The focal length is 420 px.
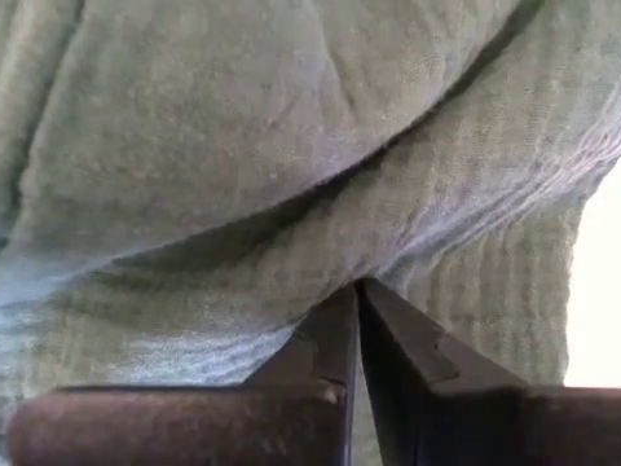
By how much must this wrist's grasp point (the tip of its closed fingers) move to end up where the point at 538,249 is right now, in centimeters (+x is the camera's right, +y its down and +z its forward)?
(5.1, -1.4, 0.5)

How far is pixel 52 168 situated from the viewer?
7.3 centimetres

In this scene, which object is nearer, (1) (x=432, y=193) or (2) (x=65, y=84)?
(2) (x=65, y=84)

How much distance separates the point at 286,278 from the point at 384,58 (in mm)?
49

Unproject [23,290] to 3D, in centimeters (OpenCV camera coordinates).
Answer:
(-5.9, 1.2, 8.7)

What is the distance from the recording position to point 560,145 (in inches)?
3.89

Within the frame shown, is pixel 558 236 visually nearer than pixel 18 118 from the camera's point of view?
No

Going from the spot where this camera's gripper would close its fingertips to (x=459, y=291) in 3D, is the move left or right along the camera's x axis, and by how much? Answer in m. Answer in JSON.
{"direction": "right", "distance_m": 0.028}

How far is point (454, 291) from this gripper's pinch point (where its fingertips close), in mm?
27

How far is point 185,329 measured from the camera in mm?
93

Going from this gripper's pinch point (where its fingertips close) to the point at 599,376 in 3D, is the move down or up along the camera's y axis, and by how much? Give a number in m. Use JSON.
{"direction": "down", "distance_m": 0.026}

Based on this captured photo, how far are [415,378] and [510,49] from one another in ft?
0.25

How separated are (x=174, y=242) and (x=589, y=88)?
101 millimetres

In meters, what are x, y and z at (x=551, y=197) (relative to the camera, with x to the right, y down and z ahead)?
(0.065, -0.010, 0.111)

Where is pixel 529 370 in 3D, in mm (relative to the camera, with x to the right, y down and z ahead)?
(62, 39, 118)

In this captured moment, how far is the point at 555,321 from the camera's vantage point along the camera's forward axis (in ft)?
0.38

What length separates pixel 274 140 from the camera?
8.1 centimetres

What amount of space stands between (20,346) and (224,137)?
0.07 metres

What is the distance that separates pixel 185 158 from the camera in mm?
77

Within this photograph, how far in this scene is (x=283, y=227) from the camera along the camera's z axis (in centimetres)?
9.6

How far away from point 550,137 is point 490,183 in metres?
0.02

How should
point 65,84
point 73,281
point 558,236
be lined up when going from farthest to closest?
1. point 558,236
2. point 73,281
3. point 65,84

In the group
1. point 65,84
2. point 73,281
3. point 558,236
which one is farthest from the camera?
point 558,236

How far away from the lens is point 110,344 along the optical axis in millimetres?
92

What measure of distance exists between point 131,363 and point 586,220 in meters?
0.13

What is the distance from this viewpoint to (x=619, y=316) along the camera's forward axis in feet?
0.42

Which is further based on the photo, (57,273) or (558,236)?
(558,236)
